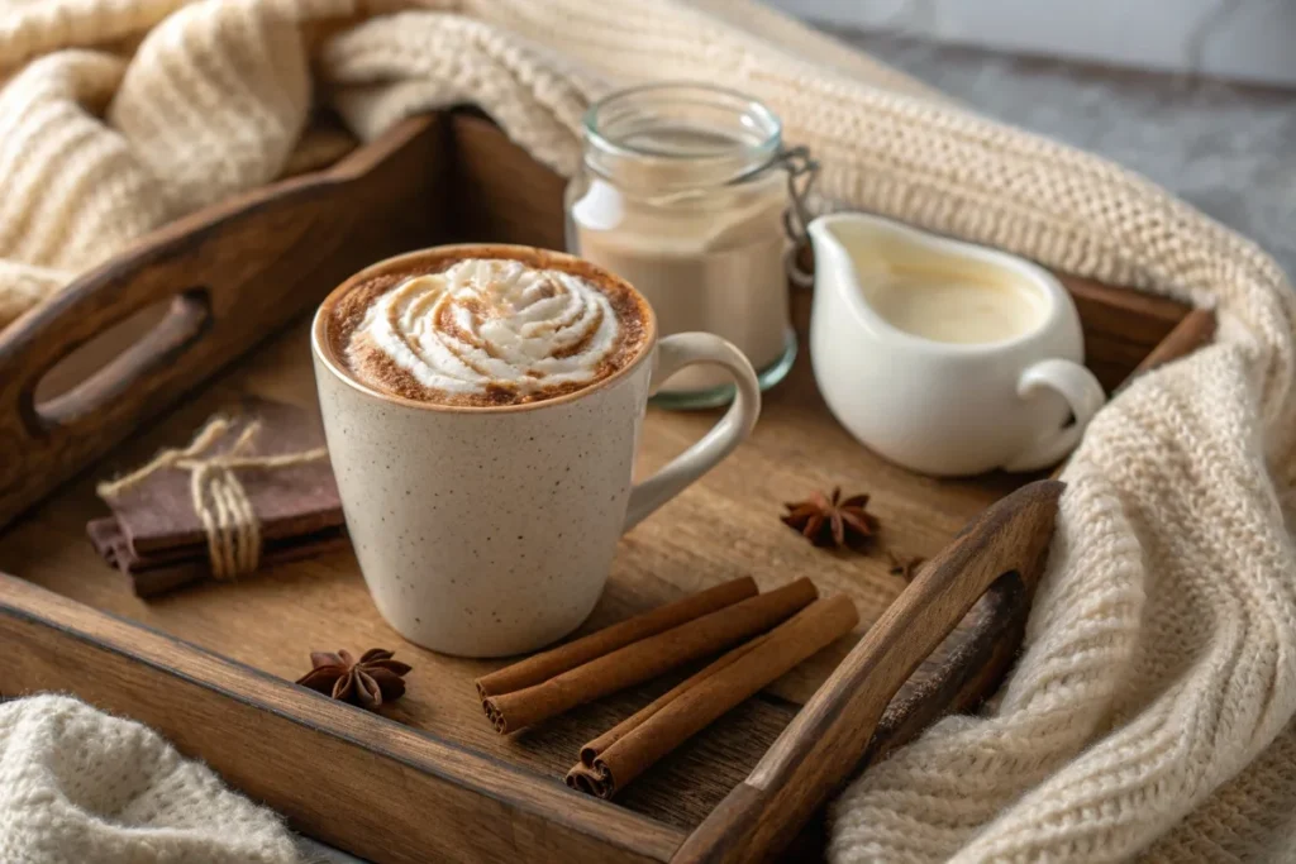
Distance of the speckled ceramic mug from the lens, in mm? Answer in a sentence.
The distance between the lens and the speckled ceramic mug is 588 mm.

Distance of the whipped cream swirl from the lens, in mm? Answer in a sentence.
The distance between the lens and the whipped cream swirl is 590 mm.

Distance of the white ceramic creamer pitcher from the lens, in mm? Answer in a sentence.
The distance between the lens and the white ceramic creamer pitcher is 683 mm.

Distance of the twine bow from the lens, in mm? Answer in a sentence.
The distance between the lens and the twine bow is 673 mm.

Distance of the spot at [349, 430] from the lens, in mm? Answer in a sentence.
The distance between the lens and the spot at [349, 430] is 594 mm.

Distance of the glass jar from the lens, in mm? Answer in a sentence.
The distance between the lens and the glass jar is 721 mm.

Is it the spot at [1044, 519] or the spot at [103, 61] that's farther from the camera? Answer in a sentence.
Comparing the spot at [103, 61] and the spot at [1044, 519], the more distant object is the spot at [103, 61].

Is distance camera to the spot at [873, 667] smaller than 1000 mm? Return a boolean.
True

